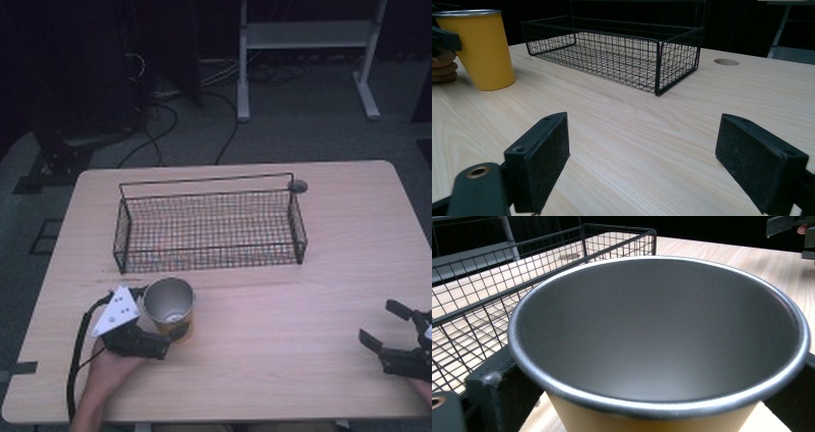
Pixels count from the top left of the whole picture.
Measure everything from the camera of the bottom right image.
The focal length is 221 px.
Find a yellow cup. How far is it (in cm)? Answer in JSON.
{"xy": [654, 355], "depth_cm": 11.2}
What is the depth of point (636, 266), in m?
0.10
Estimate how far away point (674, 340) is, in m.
0.10
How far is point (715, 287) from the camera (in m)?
0.09
